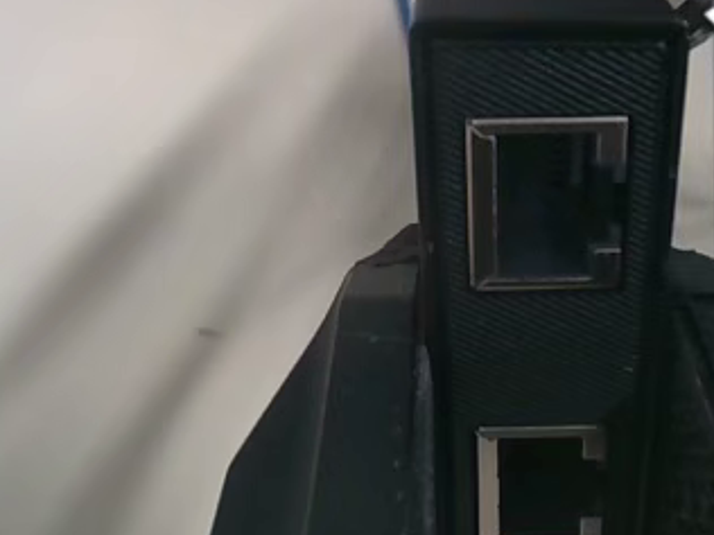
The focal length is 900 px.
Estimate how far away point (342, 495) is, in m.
0.061
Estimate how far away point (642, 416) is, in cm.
7.7
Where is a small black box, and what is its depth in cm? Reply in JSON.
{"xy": [550, 53], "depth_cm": 7.0}
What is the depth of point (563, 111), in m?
0.071
